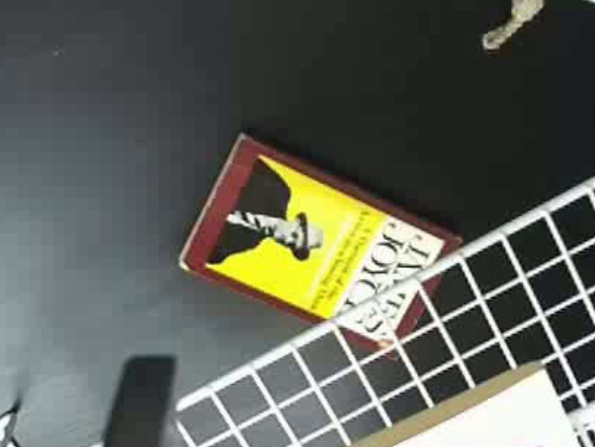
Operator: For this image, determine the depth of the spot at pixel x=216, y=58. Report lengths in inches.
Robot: 29.2 in
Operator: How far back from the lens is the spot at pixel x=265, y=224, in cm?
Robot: 76.7 cm
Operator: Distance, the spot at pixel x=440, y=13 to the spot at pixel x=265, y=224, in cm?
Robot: 18.8 cm
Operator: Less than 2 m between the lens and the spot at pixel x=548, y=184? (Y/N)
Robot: Y
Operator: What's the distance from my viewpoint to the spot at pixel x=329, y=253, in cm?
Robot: 77.9 cm
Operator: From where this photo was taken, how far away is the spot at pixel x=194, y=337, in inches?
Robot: 31.6 in
